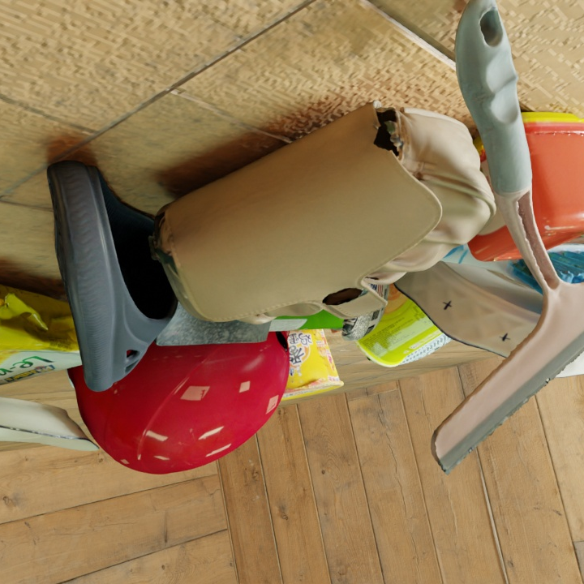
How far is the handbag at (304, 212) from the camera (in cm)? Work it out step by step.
Opposite edges: (179, 302), (475, 151)
True span across the line of sight ~ 20.9 cm
Span in the image = sqrt((475 - 179)**2 + (302 - 151)**2) = 332 px
Focal length ~ 740 px
Distance = focal length * true span / span in the image = 740 * 20.9 / 332 = 46.6 cm
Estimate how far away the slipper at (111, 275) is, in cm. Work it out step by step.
Opposite edges: (63, 160), (116, 383)
True span across the line of sight ~ 15.4 cm
Span in the image = sqrt((116 - 63)**2 + (383 - 160)**2) = 229 px
Distance = focal length * true span / span in the image = 740 * 15.4 / 229 = 49.8 cm
